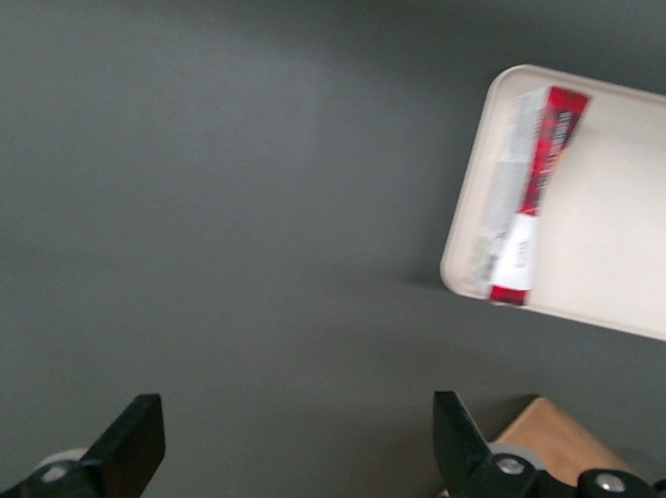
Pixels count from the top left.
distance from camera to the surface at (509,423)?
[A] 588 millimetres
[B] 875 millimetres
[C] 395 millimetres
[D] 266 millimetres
[A] 588 millimetres
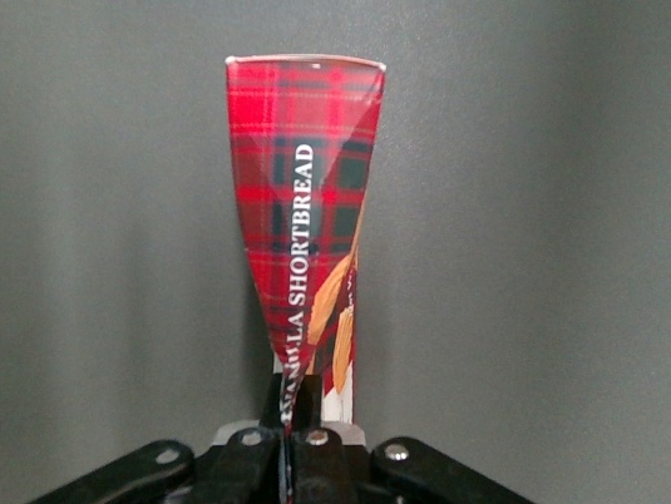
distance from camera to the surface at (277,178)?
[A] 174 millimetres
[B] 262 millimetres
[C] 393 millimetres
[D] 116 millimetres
[D] 116 millimetres
